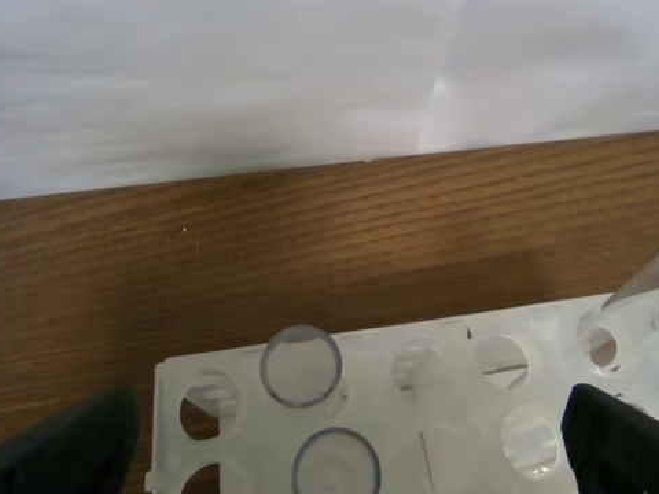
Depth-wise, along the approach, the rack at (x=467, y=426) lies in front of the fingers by 2.4 centimeters.
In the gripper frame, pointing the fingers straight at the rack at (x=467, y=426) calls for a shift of 3.3 centimeters to the right and 2.9 centimeters down.
